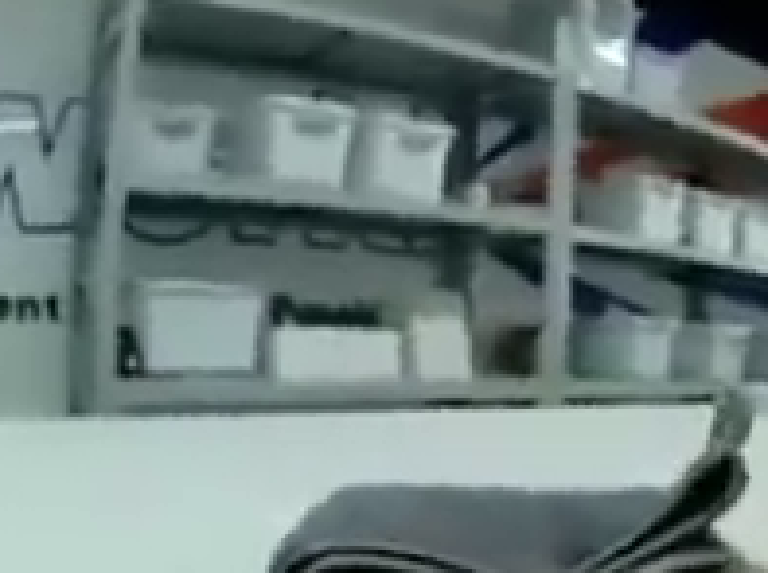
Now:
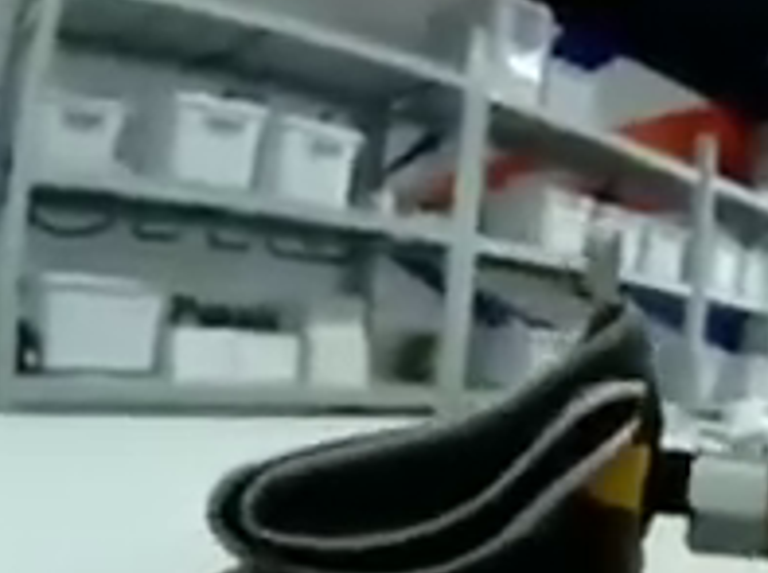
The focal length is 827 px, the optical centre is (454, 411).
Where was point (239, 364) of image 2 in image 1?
[342, 361]
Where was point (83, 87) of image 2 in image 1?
[172, 96]
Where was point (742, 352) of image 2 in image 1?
out of view
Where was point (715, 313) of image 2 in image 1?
out of view
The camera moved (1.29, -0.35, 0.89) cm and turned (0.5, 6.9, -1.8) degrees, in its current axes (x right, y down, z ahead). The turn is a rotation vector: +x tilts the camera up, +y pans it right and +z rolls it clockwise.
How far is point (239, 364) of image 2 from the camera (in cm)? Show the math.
Match in image 1: (342, 361)
Lens distortion: small
Without the rotation = (342, 361) rotated by (-0.5, -6.9, 1.8) degrees = (240, 362)
Disparity in y = 362 − 364 = -2 px, too small to triangulate
Depth by eye ≈ 272.0 cm
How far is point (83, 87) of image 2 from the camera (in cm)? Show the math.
Match in image 1: (172, 96)
Lens distortion: too large to triangulate
Depth by eye ≈ 246.3 cm
